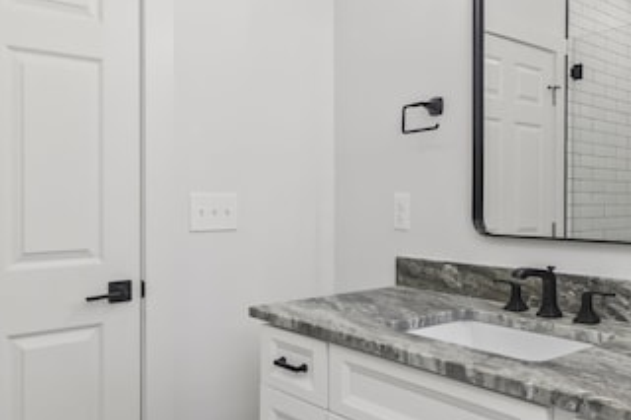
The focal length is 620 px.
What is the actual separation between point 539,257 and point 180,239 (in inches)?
43.9

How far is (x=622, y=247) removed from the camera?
149 centimetres

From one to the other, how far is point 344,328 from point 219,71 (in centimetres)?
108

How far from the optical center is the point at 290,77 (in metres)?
2.31

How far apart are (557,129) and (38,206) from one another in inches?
57.5

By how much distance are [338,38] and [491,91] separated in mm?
805

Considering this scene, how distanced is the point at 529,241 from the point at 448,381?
677mm

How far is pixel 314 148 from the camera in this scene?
93.9 inches

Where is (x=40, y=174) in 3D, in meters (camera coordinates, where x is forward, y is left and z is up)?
(1.85, 0.75, 0.10)

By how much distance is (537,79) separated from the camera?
5.59 ft

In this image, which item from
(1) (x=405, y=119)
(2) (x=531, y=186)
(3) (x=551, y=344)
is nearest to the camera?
(3) (x=551, y=344)

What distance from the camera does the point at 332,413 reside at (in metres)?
1.49

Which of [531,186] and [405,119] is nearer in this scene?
[531,186]

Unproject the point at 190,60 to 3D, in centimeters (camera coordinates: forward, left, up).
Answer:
(208, 39, 49)

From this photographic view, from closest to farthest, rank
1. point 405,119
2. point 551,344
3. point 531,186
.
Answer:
point 551,344
point 531,186
point 405,119

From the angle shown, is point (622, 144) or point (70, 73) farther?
point (70, 73)

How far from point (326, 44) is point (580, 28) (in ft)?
3.50

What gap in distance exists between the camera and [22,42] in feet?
5.94

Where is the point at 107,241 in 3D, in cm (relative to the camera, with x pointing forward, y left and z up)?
(195, 60, -9)

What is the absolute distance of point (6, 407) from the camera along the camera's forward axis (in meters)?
1.83

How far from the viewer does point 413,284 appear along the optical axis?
2.06 m

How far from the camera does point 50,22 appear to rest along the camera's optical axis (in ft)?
6.06
